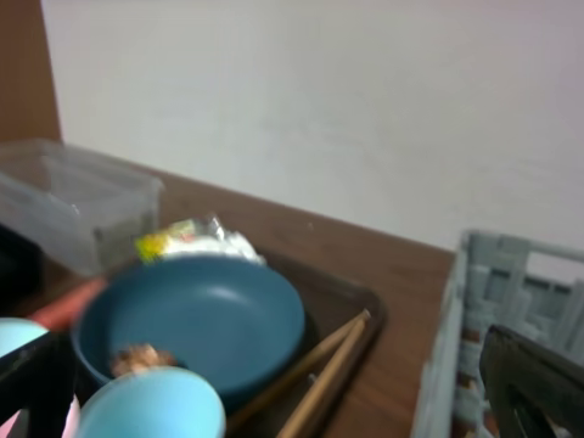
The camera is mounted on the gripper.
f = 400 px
What's the z-distance of the spot at (147, 235) from the camera? Answer in m.
0.523 metres
As seen in the photo, which lies farther from the camera: the spot at (357, 369) or the spot at (268, 378)?
the spot at (357, 369)
Say whether the spot at (363, 383) sits closer to the lens than the spot at (526, 185) does. (Y/N)
Y
Which sits in front relative to the camera, the spot at (251, 39) or the spot at (22, 223)?
the spot at (22, 223)
I need the actual distance from the spot at (526, 185) to the spot at (363, 383), not the on-screen one. Answer in m.
0.366 metres
Compute the norm of the vector from the spot at (22, 223) to the spot at (268, 378). Answer in m.
0.431 metres
What is the Euclidean distance between the spot at (357, 369) and the spot at (251, 39)? Answer in m.
0.547 metres
